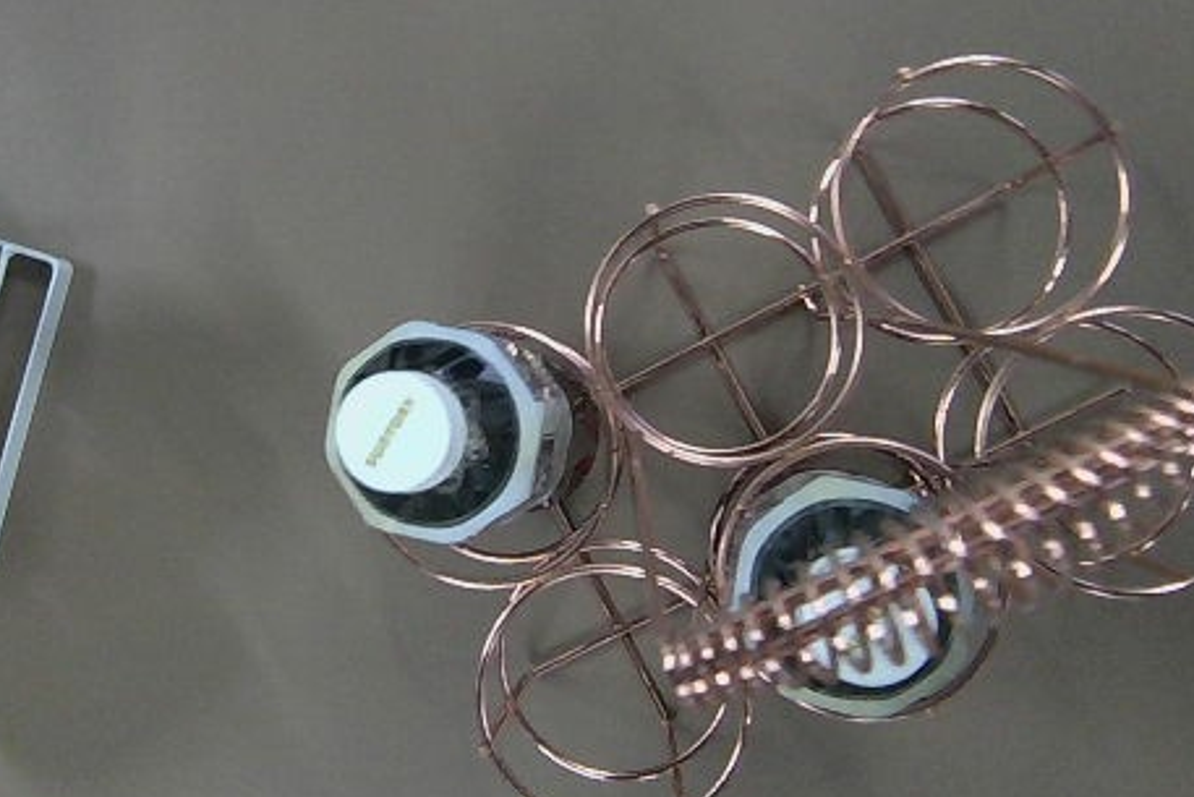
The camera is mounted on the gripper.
**Is the white cap seen at (401, 424) small enough across to fit a 0.09m opening? Write 1 for yes and 0 for no.**
1

**What's the camera depth reading for the white cap seen at (401, 424)?**
About 0.343m.

